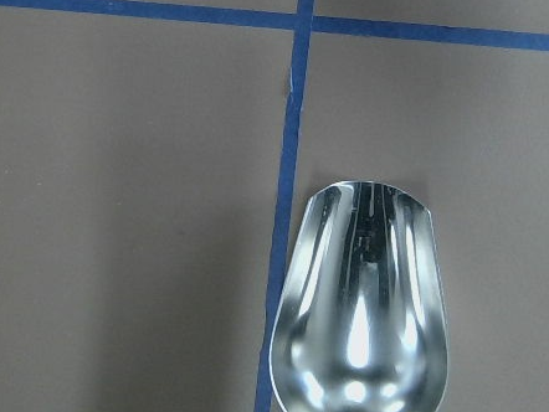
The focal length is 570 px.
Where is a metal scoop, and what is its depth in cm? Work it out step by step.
Location: (359, 351)
Edge pixels: (275, 322), (444, 322)
Size in the image = 444 - 275 = 169 px
Real size ≈ 9.7 cm
Depth = focal length × real size / size in the image = 570 × 9.7 / 169 = 32.7 cm
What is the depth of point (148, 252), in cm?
36.2
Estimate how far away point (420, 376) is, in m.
0.32
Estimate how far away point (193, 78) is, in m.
0.36
